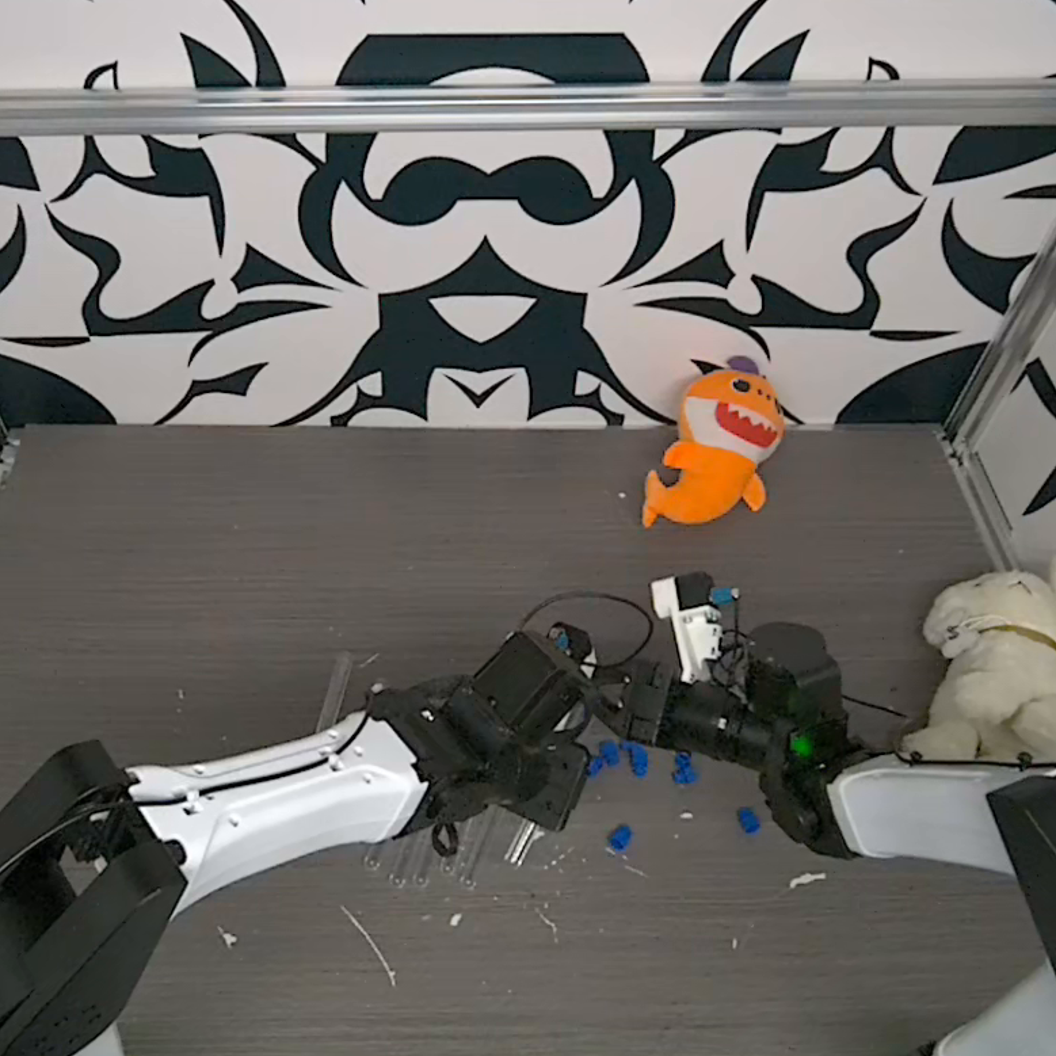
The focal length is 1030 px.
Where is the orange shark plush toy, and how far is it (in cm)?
(729, 422), 114.2 cm
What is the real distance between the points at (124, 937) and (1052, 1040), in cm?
48.9
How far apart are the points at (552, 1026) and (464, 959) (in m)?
0.088
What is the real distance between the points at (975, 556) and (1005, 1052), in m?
0.676
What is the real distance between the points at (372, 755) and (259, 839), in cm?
9.5
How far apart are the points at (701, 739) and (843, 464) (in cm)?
58.7
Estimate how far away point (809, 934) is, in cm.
86.6
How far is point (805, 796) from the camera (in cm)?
71.6
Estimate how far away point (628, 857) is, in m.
0.903
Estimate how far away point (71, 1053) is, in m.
0.487
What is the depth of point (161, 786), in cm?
49.7
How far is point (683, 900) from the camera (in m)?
0.891
